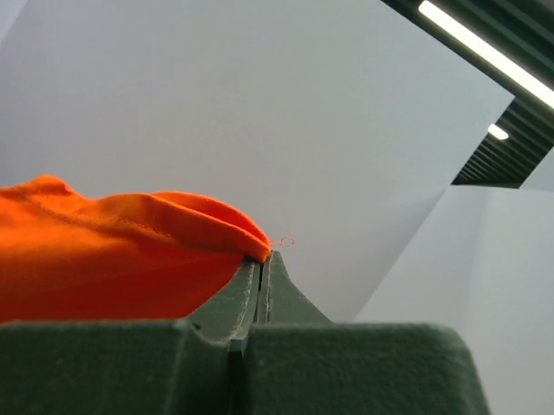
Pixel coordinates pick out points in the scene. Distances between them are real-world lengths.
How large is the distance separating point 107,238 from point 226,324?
3.85 inches

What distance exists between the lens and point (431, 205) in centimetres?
90.4

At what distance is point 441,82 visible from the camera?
0.869 metres

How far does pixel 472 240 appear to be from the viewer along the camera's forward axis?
715 mm

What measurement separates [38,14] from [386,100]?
931 mm

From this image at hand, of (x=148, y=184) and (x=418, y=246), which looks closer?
(x=418, y=246)

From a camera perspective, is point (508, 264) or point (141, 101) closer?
point (508, 264)

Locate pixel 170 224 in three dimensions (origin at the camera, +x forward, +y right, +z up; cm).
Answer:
(14.8, -4.4, -0.7)

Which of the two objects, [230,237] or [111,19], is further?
[111,19]

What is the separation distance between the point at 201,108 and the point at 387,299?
0.670m

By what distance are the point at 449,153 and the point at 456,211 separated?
159 millimetres

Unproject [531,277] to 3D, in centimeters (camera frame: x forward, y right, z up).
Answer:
(54.3, 39.4, -10.8)

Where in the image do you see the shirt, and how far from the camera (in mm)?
[104, 254], 147 mm

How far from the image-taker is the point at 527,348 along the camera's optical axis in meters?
0.487

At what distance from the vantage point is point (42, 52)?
0.938 meters

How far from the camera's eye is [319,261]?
939mm

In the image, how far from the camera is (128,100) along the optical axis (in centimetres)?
93.2

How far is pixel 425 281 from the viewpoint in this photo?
2.538 ft
